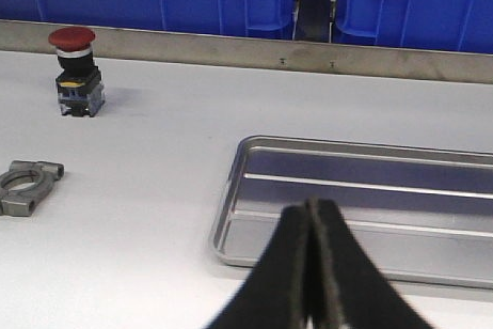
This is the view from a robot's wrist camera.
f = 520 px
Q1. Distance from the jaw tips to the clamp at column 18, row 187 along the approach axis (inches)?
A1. Approx. 9.6 in.

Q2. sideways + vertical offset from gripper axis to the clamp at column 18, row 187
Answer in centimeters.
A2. Go 20.9 cm left and 12.5 cm down.

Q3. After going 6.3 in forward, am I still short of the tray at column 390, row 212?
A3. yes

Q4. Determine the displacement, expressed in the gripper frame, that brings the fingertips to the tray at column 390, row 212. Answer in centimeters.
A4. The gripper should go 6.2 cm right, 14.0 cm down and 23.0 cm forward.

